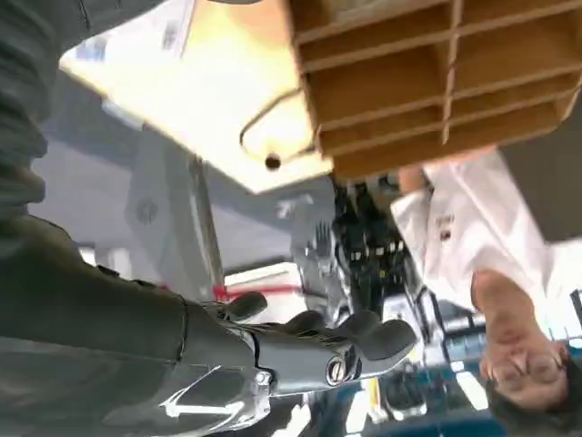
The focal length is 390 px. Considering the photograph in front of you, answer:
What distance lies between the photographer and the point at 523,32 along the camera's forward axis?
0.911 feet

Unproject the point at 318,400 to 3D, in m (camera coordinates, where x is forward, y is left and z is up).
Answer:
(5.303, -0.382, -2.467)

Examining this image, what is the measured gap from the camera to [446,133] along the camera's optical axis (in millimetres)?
304

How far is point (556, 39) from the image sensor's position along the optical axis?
0.891 feet

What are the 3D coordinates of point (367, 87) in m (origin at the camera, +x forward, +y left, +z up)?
(0.284, -0.056, 0.095)

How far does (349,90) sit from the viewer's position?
28.5 cm

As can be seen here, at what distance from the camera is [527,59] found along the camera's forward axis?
269 millimetres

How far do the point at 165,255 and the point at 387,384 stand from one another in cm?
142.2

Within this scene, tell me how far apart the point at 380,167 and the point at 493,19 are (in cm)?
13.0

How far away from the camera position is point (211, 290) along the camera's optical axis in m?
1.604

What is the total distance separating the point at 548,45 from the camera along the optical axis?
0.271 meters

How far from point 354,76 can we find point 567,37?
0.156 meters

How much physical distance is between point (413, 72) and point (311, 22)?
0.323 feet

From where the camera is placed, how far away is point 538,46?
27.1 cm
